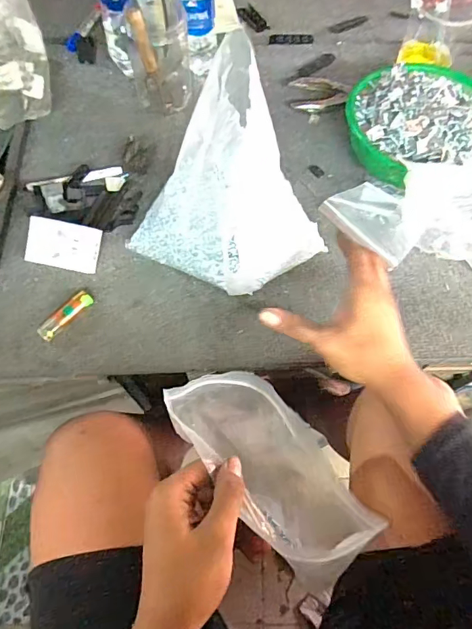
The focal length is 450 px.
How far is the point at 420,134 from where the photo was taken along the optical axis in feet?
1.987

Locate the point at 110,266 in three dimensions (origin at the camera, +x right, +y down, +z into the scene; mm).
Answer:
(-174, -67, 621)

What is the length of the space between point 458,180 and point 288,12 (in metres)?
0.505

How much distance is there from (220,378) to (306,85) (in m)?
0.570

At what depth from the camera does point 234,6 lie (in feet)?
2.690

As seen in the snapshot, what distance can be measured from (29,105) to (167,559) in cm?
63.1

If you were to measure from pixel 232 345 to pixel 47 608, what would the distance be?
0.329 meters

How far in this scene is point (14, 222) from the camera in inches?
25.12

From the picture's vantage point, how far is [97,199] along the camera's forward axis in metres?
0.654

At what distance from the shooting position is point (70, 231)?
599 mm

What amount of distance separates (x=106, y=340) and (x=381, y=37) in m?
0.707

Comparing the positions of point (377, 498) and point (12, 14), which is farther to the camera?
point (12, 14)

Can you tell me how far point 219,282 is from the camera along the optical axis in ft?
1.798

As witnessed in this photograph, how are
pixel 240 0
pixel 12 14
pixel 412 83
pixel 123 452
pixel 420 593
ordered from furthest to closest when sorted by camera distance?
pixel 240 0
pixel 412 83
pixel 12 14
pixel 123 452
pixel 420 593

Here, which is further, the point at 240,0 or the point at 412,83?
the point at 240,0

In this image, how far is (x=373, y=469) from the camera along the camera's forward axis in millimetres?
456

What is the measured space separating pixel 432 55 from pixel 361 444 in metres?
0.652

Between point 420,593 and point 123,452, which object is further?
point 123,452

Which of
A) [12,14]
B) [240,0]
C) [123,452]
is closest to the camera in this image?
[123,452]

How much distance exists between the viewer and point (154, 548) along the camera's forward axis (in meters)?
0.322

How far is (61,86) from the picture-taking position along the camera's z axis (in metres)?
0.752

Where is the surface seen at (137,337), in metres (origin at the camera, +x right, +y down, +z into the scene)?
(-0.129, 0.030, 0.589)

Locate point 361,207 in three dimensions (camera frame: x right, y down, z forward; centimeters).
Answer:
(18.3, -15.6, 65.5)
